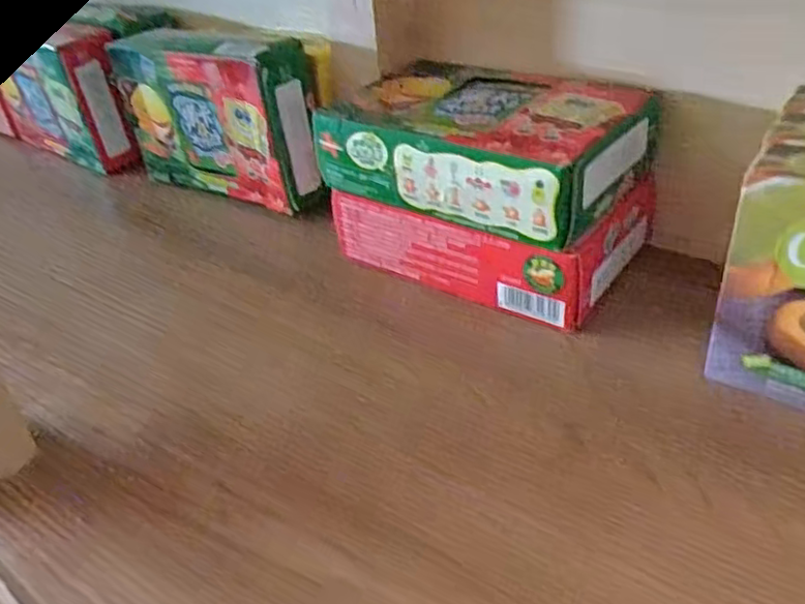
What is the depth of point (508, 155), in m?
0.316
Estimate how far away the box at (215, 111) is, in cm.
42.4
